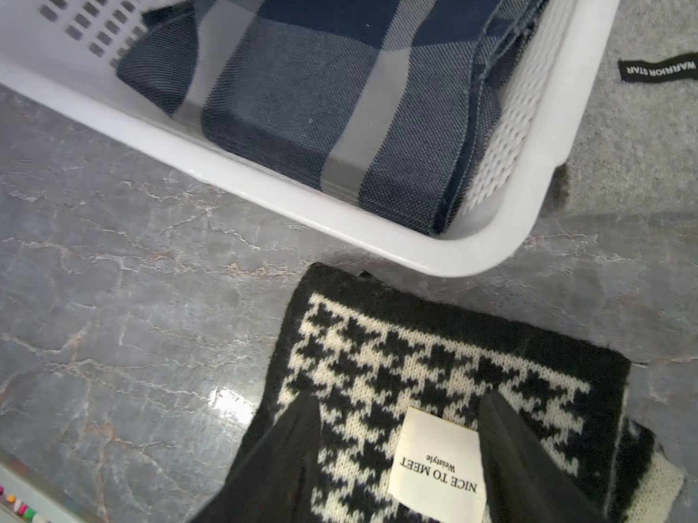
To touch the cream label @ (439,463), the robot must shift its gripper 20 millimeters to the right, 84 millimeters down and 37 millimeters forward.
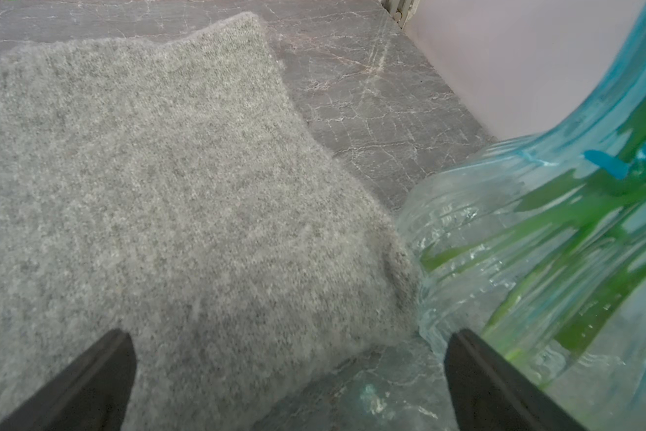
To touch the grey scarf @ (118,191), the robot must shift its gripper 81 millimeters to the left, 11 millimeters up and 68 millimeters forward.
